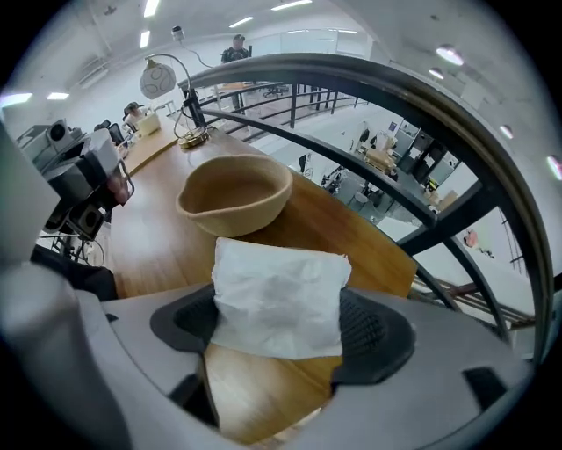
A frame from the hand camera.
Operator: The surface at (x=190, y=166) is how far from the surface at (x=391, y=161) (inches)?
Robot: 328.9 inches
Operator: Determine whether the surface at (x=338, y=182) or the surface at (x=205, y=189) is closer to the camera.
Robot: the surface at (x=205, y=189)
Operator: How far is the surface at (x=313, y=208) away from the surface at (x=338, y=182) (inches)?
Robot: 209.2 inches
Operator: How much is the distance from the surface at (x=205, y=189) to the surface at (x=373, y=250) (inches)?
Robot: 16.1 inches
Operator: What's the distance from my viewpoint to the surface at (x=190, y=166) (inches)?
Robot: 16.7 inches
Operator: Could you estimate how far the surface at (x=391, y=161) is from the camera (inches)?
Robot: 207.4 inches
Operator: The surface at (x=274, y=211) is how far from the camera (inches)?
Robot: 9.7 inches
Operator: What's the z-distance of the surface at (x=313, y=208) from the camera (inches)?
Robot: 12.3 inches
